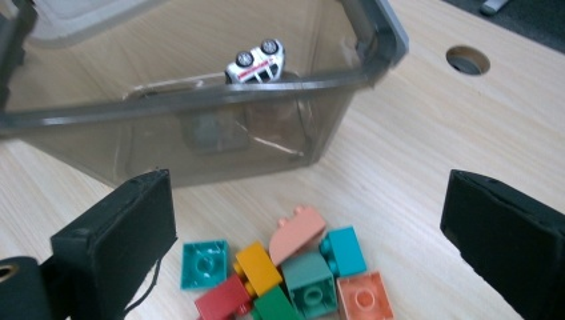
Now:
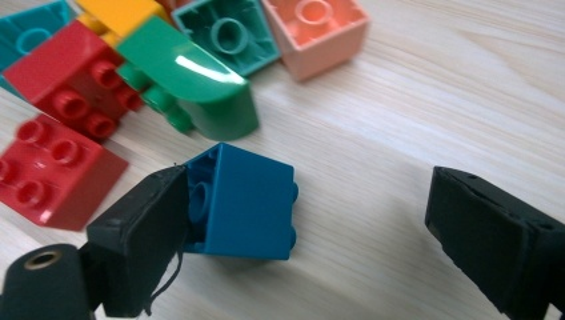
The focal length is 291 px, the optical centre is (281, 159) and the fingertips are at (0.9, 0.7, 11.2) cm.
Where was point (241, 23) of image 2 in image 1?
[321, 290]
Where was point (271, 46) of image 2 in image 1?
[334, 305]
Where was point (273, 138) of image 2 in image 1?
out of view
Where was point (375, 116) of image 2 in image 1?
out of view
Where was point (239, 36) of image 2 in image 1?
[318, 296]
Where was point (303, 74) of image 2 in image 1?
out of view
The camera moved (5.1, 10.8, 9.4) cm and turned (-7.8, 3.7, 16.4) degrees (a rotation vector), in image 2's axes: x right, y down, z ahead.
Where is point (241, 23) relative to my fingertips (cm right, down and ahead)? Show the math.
In image 1: (321, 290)
Lens distortion: small
With the camera's turn undone = (321, 290) rotated by (7.8, -3.7, -16.4) degrees = (329, 232)
Disparity in y = 232 - 23 = 209 px
Pixels from centre = 232 - 159 = 73 px
Depth = (focal length * move down - pixels from centre * move ahead) / disparity = (291 * 10.8 - 73 * 9.4) / 209 = (3142.8 - 686.2) / 209 = 2456.6 / 209 = 11.8 cm
Right of the camera = (x - centre x) * depth / focal length = (241 - 281) * 11.8 / 291 = -1.6 cm
Down from the camera = (y - centre y) * depth / focal length = (23 - 159) * 11.8 / 291 = -5.5 cm
Offset = (right, down, depth) - fingertips = (-1.6, -5.5, 11.8) - (0.9, 0.7, 11.2) = (-2.5, -6.2, 0.6) cm
Between the fingers? no
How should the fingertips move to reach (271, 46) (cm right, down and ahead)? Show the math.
In image 1: (334, 305)
Lens distortion: small
With the camera's turn undone = (334, 305) rotated by (7.8, -3.7, -16.4) degrees = (344, 241)
Disparity in y = 241 - 46 = 195 px
Pixels from centre = 241 - 159 = 82 px
Depth = (focal length * move down - pixels from centre * move ahead) / disparity = (291 * 10.8 - 82 * 9.4) / 195 = (3142.8 - 770.8) / 195 = 2372 / 195 = 12.2 cm
Right of the camera = (x - centre x) * depth / focal length = (271 - 281) * 12.2 / 291 = -0.4 cm
Down from the camera = (y - centre y) * depth / focal length = (46 - 159) * 12.2 / 291 = -4.7 cm
Offset = (right, down, depth) - fingertips = (-0.4, -4.7, 12.2) - (0.9, 0.7, 11.2) = (-1.3, -5.4, 1.0) cm
Between the fingers? no
